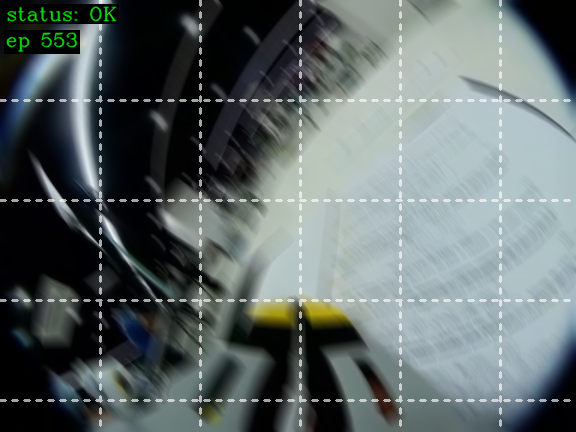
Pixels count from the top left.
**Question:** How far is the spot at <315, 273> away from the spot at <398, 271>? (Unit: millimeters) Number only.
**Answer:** 96

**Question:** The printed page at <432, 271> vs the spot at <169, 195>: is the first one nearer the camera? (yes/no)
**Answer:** Yes.

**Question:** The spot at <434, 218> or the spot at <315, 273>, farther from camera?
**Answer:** spot at <315, 273>

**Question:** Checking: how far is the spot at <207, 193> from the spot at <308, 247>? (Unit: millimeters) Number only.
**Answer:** 5546

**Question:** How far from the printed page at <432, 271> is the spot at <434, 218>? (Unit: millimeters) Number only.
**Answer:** 34

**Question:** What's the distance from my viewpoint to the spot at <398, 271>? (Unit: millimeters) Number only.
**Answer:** 98

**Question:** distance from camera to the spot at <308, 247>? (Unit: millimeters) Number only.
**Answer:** 229

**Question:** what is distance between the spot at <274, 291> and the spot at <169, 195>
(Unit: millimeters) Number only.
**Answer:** 5178

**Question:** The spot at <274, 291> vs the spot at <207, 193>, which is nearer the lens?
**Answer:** spot at <274, 291>

